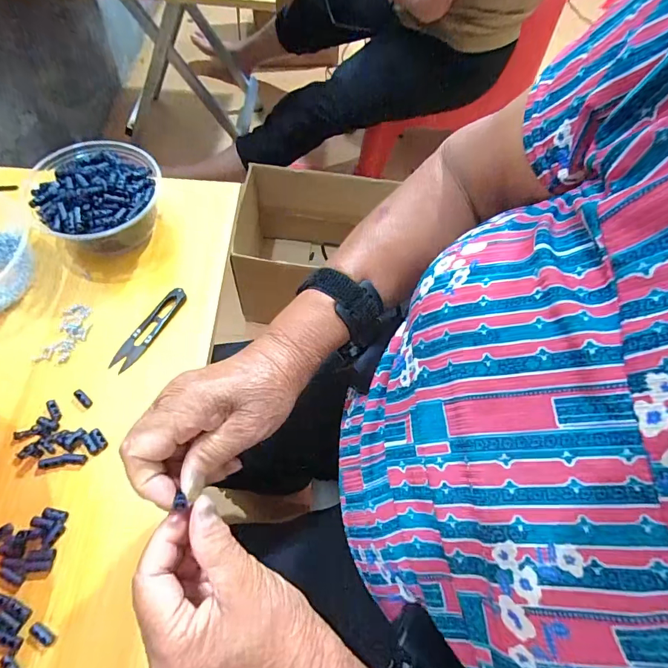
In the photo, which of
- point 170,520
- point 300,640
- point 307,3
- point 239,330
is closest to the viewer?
point 300,640

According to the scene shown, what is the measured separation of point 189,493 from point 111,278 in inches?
11.60

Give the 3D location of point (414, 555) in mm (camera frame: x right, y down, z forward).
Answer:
(48, 133, 253)

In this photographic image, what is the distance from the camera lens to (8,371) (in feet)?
1.297

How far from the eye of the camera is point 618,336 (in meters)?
0.165

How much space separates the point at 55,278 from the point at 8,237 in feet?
0.222

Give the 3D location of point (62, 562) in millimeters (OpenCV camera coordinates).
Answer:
(-215, 180, 333)

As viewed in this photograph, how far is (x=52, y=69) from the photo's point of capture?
0.993m

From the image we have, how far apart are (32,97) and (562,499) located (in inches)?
49.17

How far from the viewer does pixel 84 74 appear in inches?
43.61

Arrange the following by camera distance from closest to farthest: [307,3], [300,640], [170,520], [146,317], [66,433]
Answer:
1. [300,640]
2. [170,520]
3. [66,433]
4. [146,317]
5. [307,3]

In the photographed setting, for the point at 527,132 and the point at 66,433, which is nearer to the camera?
the point at 527,132

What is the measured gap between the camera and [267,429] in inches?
10.68

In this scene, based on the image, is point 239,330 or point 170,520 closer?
point 170,520

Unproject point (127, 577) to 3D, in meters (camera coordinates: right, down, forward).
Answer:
(-0.167, 0.197, 0.341)

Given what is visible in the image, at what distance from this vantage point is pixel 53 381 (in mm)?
394

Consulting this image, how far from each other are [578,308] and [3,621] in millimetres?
432

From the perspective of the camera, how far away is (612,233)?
0.172 m

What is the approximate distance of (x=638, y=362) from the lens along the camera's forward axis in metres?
0.157

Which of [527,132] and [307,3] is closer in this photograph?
[527,132]

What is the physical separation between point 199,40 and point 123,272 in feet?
4.062

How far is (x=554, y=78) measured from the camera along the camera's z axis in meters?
0.236

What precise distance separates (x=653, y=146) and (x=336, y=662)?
291 millimetres
